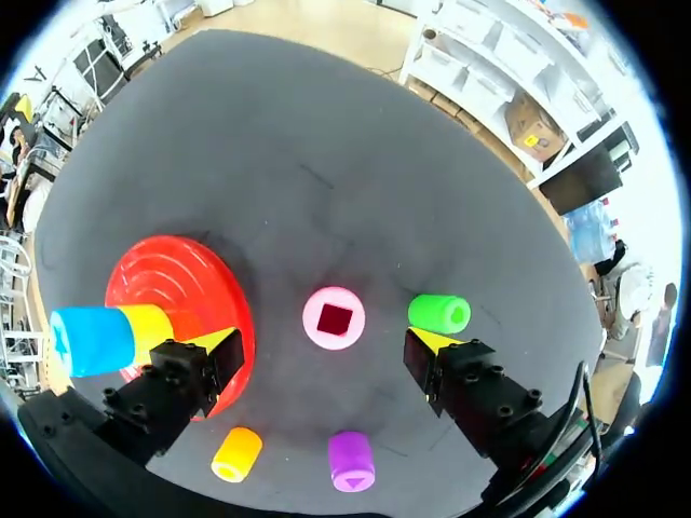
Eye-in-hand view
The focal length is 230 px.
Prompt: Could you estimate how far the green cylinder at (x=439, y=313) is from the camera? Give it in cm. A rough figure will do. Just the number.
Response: 13

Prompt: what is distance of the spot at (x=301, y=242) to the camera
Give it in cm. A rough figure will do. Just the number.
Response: 18

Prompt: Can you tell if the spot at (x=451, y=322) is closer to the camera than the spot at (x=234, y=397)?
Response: yes

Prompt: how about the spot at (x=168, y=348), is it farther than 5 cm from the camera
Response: yes

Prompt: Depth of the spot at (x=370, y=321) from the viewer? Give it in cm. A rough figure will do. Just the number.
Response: 17

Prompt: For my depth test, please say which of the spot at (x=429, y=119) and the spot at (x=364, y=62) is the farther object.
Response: spot at (x=364, y=62)

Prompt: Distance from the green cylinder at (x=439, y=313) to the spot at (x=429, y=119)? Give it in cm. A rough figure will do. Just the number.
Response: 22

